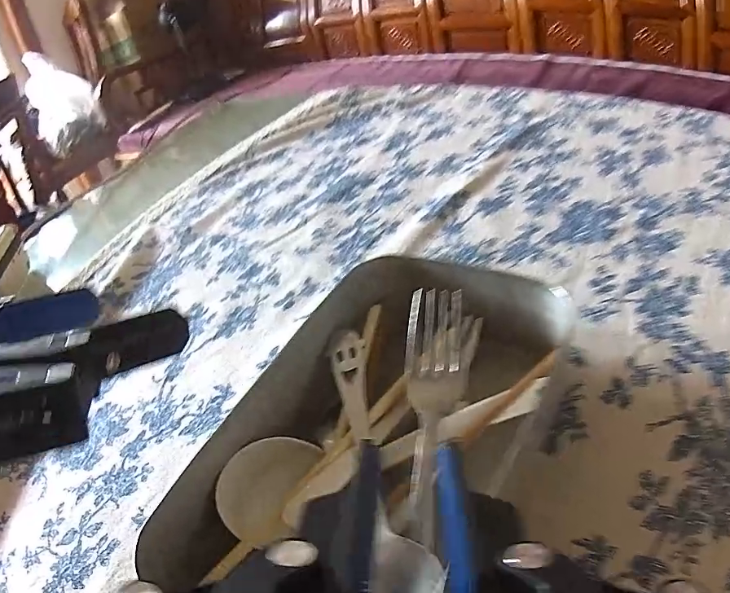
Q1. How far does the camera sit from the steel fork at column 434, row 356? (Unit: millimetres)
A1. 237 mm.

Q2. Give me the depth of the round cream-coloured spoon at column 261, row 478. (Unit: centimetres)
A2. 21.1 cm.

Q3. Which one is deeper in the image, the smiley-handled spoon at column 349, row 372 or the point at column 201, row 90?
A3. The point at column 201, row 90.

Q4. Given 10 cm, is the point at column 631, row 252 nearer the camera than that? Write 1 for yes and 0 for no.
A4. 0

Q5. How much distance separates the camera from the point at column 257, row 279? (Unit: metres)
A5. 0.392 m.

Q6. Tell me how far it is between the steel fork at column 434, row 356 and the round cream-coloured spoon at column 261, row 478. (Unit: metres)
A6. 0.099 m.

